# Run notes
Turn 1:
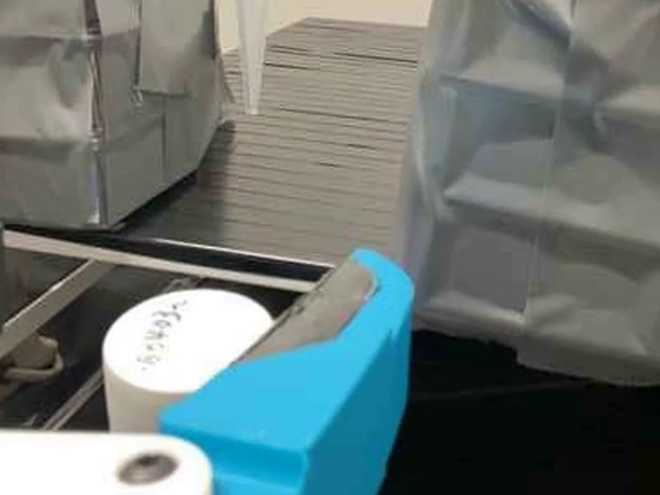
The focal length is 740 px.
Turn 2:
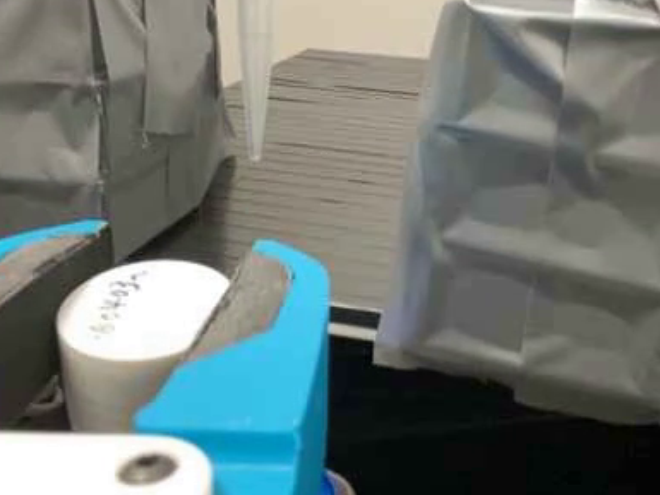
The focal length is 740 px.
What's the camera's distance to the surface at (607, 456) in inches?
Roughly 14.4 inches
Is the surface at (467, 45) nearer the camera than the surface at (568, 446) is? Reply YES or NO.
YES
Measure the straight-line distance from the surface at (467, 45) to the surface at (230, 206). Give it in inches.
Roughly 7.5 inches
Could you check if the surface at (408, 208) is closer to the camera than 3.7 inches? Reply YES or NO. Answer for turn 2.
NO
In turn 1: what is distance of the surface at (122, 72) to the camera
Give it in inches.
Roughly 10.8 inches
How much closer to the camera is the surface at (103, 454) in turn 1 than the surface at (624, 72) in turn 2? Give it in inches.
4.6 inches
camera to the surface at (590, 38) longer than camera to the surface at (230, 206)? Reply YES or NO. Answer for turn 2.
NO
